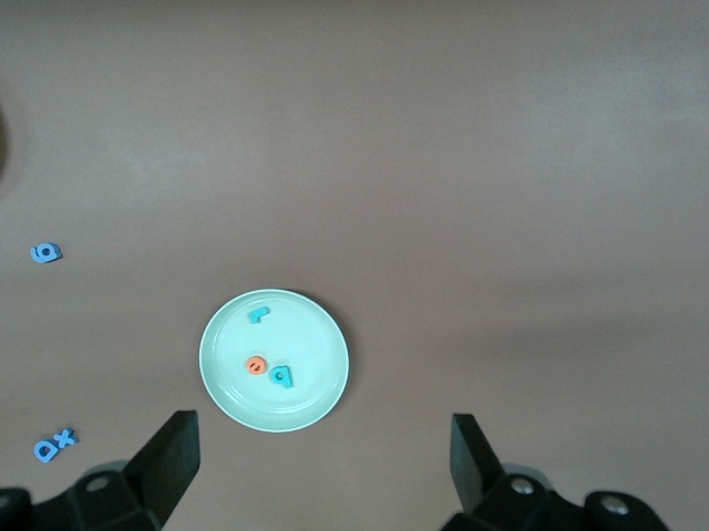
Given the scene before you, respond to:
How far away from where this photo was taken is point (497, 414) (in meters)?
0.595

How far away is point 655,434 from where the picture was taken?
59.4 centimetres

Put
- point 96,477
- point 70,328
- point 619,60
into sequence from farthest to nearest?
point 70,328, point 619,60, point 96,477

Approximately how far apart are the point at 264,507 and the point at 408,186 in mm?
506

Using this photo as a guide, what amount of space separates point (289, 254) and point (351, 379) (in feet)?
0.630

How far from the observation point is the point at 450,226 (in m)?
0.558

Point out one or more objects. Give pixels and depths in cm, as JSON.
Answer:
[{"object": "green plate", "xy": [310, 337], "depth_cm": 57.7}]

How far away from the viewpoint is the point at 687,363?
1.895 ft

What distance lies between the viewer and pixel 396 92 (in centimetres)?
53.4

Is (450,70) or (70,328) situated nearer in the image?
(450,70)

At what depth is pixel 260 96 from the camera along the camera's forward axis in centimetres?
53.8

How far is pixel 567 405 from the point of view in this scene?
0.591 meters

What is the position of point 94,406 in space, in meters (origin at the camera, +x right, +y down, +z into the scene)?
(-0.375, 0.199, 0.607)

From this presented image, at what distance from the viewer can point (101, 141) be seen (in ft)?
1.806

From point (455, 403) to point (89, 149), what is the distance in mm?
596

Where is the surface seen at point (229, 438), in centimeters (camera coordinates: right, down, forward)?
(-18.2, 24.5, 61.0)

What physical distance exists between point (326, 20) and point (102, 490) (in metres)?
0.552

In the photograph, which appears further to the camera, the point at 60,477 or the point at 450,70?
the point at 60,477
